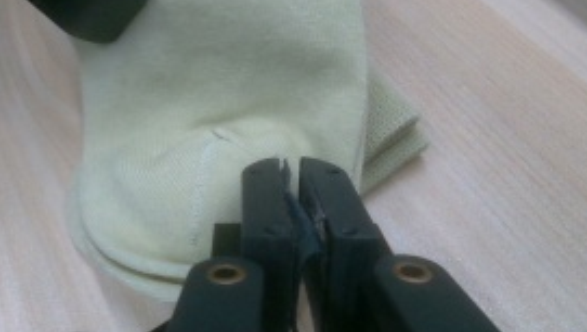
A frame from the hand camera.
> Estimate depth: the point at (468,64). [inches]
6.0 inches
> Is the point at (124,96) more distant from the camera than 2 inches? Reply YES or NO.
YES
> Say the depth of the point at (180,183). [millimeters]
94 millimeters
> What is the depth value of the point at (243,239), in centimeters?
7.1 centimeters
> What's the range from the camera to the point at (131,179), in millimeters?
97 millimeters
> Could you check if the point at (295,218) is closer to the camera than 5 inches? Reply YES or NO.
YES
